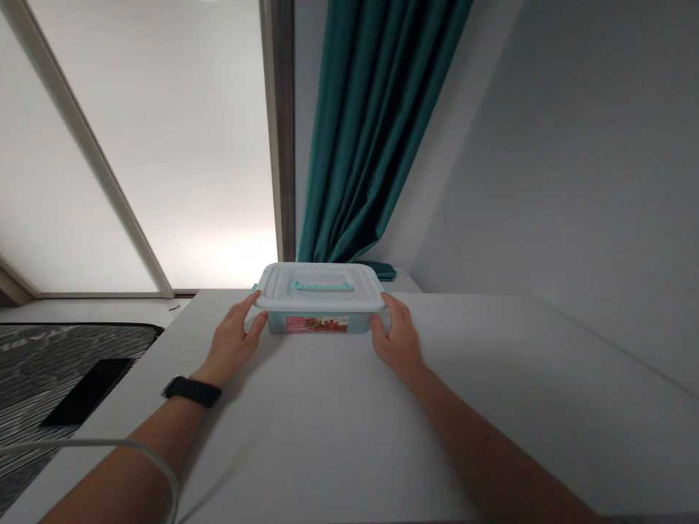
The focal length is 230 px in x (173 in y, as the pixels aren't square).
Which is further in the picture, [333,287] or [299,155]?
[299,155]

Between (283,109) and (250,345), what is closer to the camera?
(250,345)

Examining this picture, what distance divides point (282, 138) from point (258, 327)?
2.926 ft

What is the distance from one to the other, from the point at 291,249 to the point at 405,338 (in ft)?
3.013

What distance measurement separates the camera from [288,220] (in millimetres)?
1052

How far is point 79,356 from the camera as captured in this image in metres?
0.499

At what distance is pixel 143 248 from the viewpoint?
1.121 m

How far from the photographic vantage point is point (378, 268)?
1.201 m

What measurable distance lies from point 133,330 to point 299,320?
57.8 cm

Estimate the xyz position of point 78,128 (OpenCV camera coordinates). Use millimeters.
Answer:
(-968, -637, 692)

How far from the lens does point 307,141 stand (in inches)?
33.33

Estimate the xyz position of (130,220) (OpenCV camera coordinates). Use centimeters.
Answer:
(-107.9, -27.0, 98.7)

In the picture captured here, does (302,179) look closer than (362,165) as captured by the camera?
No

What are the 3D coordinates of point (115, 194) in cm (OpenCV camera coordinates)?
(-103.7, -40.1, 88.1)

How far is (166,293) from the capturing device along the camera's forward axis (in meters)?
1.379

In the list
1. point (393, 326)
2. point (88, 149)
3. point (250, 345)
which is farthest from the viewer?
point (88, 149)

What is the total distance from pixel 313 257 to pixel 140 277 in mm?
1123

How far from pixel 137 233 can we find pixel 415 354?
1.428m

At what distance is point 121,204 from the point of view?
3.021ft

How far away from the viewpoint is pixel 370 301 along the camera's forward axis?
0.408m

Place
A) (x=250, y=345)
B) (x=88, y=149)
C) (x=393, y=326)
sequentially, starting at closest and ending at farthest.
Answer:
(x=250, y=345) → (x=393, y=326) → (x=88, y=149)

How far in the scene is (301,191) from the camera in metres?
0.980

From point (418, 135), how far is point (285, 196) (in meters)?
0.565
